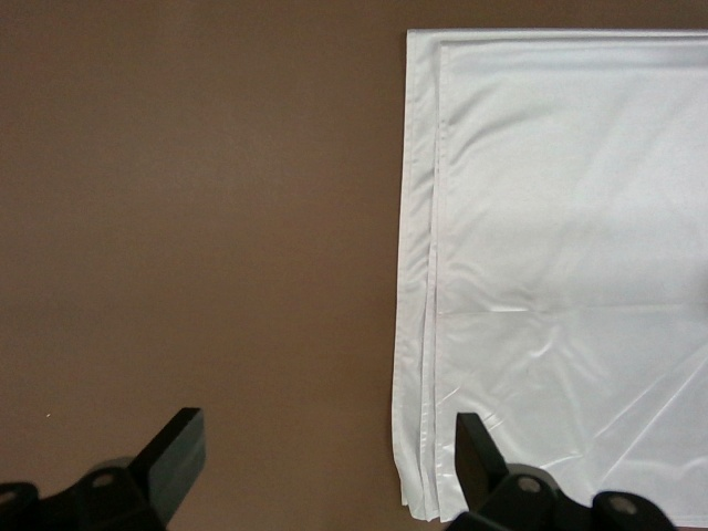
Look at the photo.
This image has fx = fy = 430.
1. Please give distance of the spot at pixel (685, 478) from the spot at pixel (669, 153). Measure in mm.
484 mm
2. I want to know how far the spot at pixel (488, 268) is from the camera. Measure in mm.
592 mm
3. Distance from the spot at pixel (488, 268) to the spot at pixel (684, 48), in mm?
365 mm
4. Which is closer to the camera if you compare the spot at pixel (391, 71) and the spot at pixel (685, 478)?
The spot at pixel (391, 71)
5. Are the camera and the spot at pixel (242, 320) separated by more than 1300 mm? Reply YES or NO.
NO
6. Range to the spot at pixel (669, 153), in mm?
562 mm
7. What's the camera's distance to the spot at pixel (395, 409), in mm?
630 mm
8. What depth would a depth sensor at the camera report for the spot at pixel (684, 48), in mm?
538 mm
